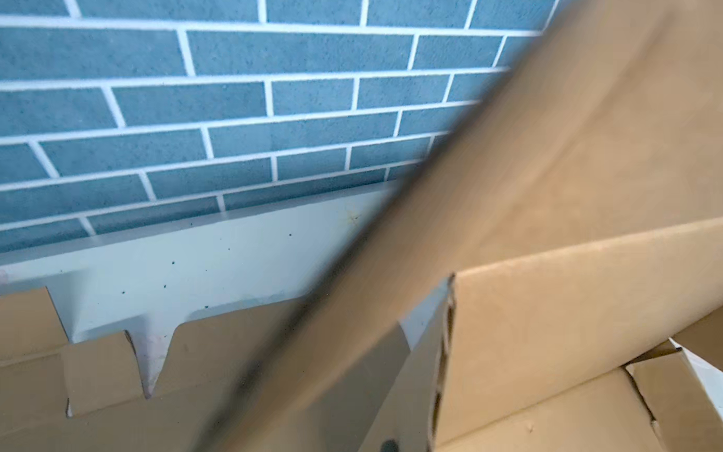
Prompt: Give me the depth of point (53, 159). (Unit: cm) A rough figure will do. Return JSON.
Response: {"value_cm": 34}

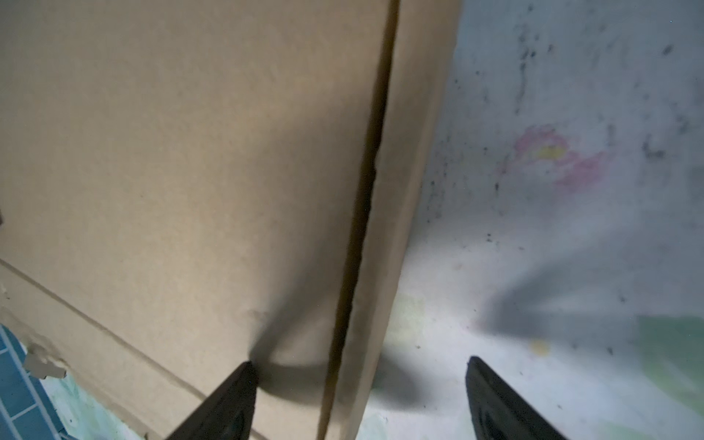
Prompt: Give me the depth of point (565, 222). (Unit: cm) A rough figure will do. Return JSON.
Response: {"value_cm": 9}

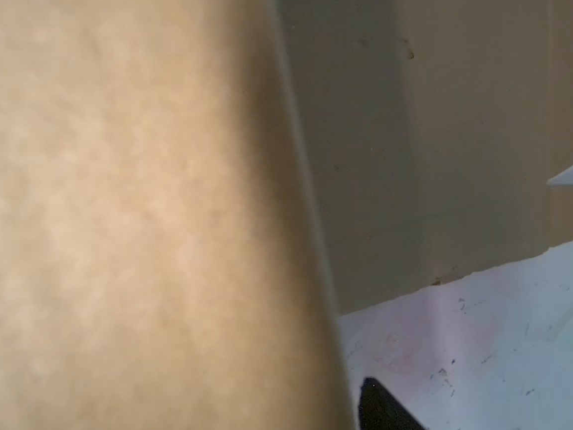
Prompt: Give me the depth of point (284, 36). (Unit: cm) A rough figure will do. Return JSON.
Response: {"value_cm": 19}

